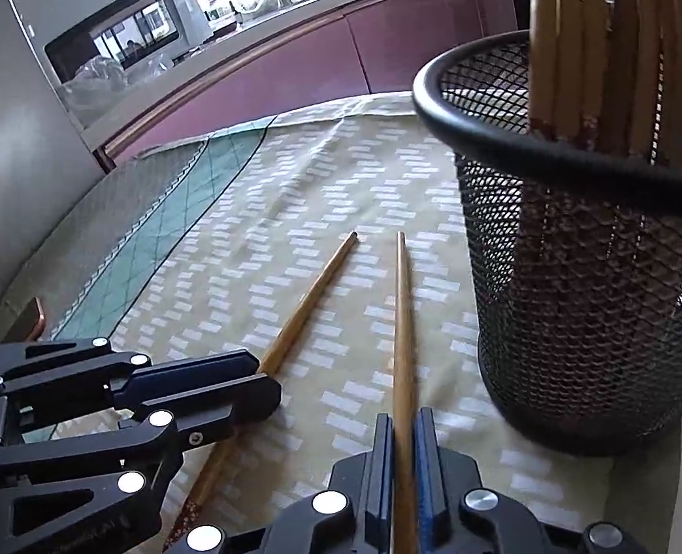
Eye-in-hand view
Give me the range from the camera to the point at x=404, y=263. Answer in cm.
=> Around 17.5 cm.
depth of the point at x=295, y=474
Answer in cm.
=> Estimated at 12.7 cm.
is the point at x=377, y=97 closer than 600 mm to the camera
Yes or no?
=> yes
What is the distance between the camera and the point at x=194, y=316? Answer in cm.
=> That's 20.9 cm.
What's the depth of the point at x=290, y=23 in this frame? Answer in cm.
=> The depth is 80.9 cm.
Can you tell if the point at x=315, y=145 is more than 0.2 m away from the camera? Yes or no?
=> yes
